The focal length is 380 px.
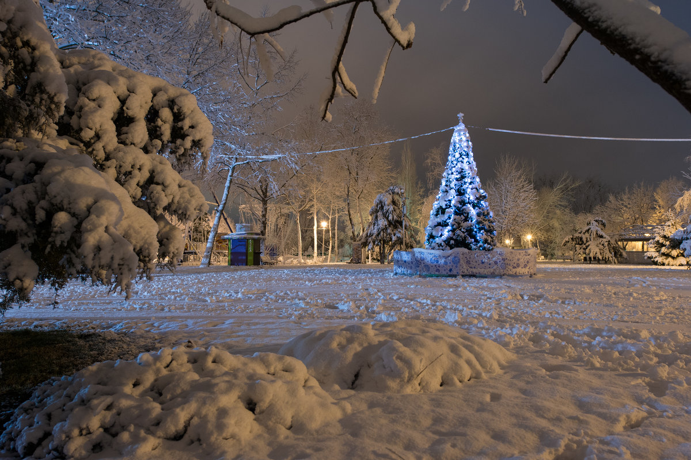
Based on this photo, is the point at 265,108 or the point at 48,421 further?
the point at 265,108

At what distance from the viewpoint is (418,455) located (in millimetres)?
2066

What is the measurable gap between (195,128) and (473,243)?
1342 cm

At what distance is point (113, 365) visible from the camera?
2.90m

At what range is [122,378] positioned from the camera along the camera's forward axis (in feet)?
8.68

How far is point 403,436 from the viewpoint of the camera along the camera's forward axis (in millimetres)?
2268

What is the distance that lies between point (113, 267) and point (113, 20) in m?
8.74

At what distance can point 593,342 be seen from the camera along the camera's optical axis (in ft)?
13.9

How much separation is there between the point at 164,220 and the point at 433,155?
37.4 meters

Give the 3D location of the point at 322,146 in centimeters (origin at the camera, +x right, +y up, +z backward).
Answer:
(-166, 610, -2811)

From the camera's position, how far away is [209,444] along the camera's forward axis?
2146 millimetres

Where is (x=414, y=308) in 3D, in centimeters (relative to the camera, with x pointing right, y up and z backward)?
(125, -141, -694)

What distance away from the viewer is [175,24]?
10492mm

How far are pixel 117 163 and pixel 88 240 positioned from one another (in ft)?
4.69

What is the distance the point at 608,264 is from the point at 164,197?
3398 cm

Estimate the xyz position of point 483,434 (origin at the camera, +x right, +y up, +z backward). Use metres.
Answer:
(0.82, -1.21, -2.28)

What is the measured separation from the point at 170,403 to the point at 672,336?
5312 mm

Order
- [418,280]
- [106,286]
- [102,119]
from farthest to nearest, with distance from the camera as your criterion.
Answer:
[418,280], [106,286], [102,119]

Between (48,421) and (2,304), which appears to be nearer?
(48,421)

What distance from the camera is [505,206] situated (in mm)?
38562

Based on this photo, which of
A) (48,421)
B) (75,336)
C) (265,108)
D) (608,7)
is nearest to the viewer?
(608,7)

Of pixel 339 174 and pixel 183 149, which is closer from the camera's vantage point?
pixel 183 149

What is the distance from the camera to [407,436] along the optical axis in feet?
7.43
